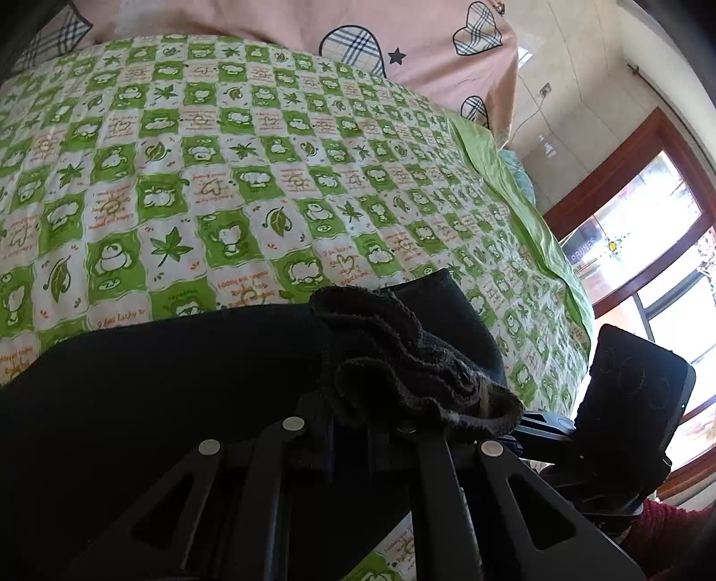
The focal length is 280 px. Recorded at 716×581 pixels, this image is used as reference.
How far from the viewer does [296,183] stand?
230mm

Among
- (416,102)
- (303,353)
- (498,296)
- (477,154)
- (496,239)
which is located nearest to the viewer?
(303,353)

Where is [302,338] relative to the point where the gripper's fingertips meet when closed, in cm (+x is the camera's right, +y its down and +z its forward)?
(-2.6, -1.5, 1.2)

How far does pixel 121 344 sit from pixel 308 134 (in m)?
0.28

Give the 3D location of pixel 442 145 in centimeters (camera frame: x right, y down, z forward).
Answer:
(18.2, -31.0, 47.0)

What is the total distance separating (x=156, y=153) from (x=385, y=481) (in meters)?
0.26

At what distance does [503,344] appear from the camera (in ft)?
0.85

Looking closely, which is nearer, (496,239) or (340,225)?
(340,225)

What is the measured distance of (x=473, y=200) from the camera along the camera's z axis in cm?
41.1

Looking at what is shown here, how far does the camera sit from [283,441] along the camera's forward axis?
2.74 inches

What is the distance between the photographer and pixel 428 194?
341 mm

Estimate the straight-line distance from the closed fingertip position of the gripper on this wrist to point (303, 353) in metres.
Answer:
0.03

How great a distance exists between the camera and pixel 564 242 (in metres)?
1.72

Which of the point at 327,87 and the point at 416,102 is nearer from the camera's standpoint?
the point at 327,87

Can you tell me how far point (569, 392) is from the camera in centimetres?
29.8

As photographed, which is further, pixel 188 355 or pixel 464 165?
pixel 464 165

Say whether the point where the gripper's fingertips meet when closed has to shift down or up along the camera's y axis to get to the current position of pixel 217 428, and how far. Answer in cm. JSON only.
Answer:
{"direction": "down", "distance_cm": 2.4}

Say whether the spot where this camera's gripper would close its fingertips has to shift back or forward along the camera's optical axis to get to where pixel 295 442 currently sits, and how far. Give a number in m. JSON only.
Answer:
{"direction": "back", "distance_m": 0.059}

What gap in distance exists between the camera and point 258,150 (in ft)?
0.74

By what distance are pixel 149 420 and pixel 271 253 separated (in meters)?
0.13

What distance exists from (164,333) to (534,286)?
1.456ft

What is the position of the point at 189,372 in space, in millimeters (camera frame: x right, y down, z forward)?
(-75, 33, 108)

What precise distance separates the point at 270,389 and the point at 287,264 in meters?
0.09

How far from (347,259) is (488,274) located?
0.651ft

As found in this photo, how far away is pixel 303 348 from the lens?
14.1 cm

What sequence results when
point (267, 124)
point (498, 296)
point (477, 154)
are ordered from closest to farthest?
point (267, 124) → point (498, 296) → point (477, 154)

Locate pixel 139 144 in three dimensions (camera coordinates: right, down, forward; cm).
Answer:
(-17.9, -13.1, 15.2)
